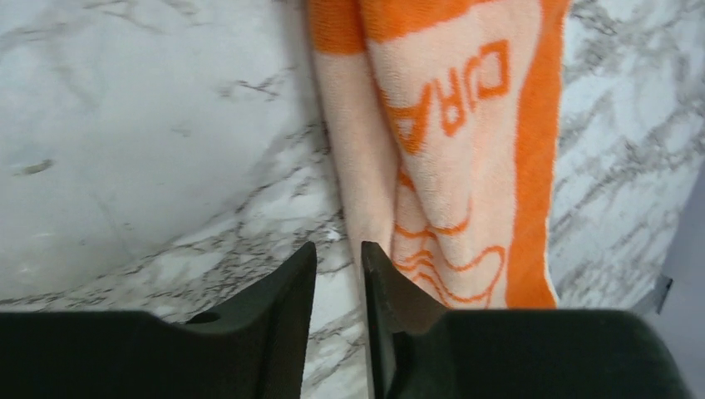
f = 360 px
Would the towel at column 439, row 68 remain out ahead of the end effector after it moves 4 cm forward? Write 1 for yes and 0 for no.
1
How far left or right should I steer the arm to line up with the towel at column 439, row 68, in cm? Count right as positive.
+4.3
